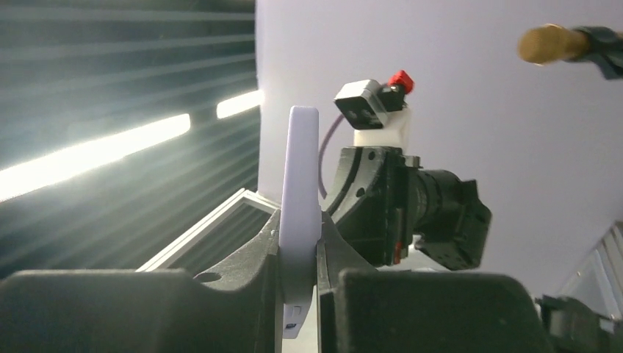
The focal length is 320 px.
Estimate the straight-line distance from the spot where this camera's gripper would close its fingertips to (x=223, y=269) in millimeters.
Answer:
73

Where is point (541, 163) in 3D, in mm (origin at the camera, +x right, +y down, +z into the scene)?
(455, -23, 640)

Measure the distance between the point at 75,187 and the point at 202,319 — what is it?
103.15 inches

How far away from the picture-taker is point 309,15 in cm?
73.4

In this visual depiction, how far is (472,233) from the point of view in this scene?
350 millimetres

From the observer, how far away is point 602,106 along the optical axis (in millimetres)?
556

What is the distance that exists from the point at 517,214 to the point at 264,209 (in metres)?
0.706

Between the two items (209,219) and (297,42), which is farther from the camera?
(209,219)

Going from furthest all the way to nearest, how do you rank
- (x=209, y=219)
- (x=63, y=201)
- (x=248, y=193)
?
(x=63, y=201) → (x=248, y=193) → (x=209, y=219)

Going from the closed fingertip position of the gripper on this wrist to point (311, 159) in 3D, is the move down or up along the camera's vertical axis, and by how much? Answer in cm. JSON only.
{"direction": "up", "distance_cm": 2.5}

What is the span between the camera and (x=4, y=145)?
1.817 m

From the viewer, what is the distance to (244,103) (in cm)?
298.0

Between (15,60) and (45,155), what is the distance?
56.4cm

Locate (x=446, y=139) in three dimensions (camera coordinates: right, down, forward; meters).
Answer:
(0.287, -0.079, 0.708)

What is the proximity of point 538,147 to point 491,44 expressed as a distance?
0.737 feet

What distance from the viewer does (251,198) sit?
105.7 centimetres

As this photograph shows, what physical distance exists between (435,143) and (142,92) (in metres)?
2.391

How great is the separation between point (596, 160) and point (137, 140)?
2612 mm

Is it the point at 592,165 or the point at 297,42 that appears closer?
the point at 592,165

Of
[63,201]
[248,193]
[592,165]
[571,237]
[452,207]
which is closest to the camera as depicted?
[452,207]

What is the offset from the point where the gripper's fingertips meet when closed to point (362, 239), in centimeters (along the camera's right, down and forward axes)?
(4.4, 3.6, 12.0)

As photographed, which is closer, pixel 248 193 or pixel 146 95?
pixel 248 193

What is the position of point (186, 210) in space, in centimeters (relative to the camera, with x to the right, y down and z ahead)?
(-119.8, 32.7, 292.2)

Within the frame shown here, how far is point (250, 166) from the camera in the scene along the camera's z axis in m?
3.588

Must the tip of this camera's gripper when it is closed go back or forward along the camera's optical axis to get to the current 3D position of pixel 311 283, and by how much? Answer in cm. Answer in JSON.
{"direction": "back", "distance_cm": 4.1}

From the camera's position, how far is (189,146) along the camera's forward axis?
9.166 feet

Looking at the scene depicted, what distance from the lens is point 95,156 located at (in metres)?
2.227
